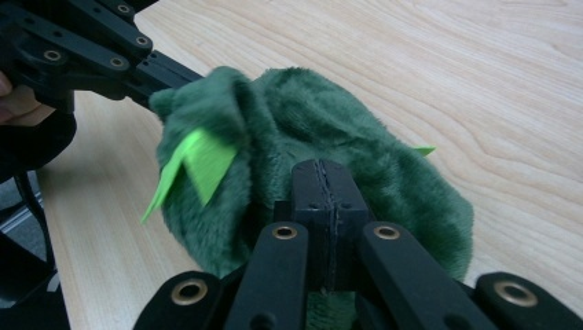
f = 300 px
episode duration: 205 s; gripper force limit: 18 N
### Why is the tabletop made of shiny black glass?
It isn't black glass; the tabletop is pale with a wood-grain look.

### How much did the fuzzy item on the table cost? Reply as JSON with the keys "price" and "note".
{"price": null, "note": "The photo can't show what it cost."}

### Assess if the felt spike at (200,161) is at a larger distance from the camera than the spot at pixel (131,154). (yes/no)
no

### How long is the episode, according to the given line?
205 s

### I'm trying to tell which is farther from the camera, the spot at pixel (454,48) or the fur at (310,117).
the spot at pixel (454,48)

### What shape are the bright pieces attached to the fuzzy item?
Pointed, roughly triangular

### Depth estimate for the spot at pixel (532,62), please.
20.7cm

